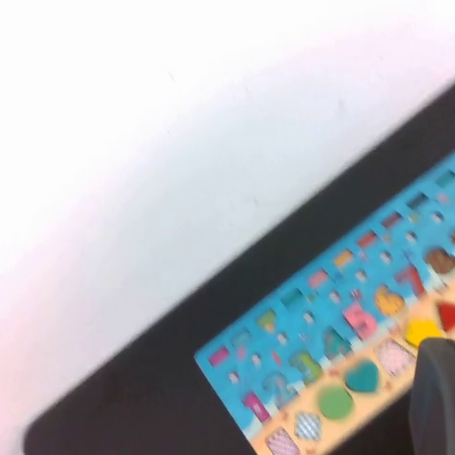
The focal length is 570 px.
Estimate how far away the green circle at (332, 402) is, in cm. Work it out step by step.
Real size ~ 3.7 cm
Endpoints: (318, 402), (353, 402)
Size in pixels = 353 - 318 = 35 px
Distance from the camera = focal length * real size / size in pixels = 570 * 3.7 / 35 = 60.3 cm
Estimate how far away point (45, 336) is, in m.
0.659
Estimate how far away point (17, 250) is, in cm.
56.1
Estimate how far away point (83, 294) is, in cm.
65.5
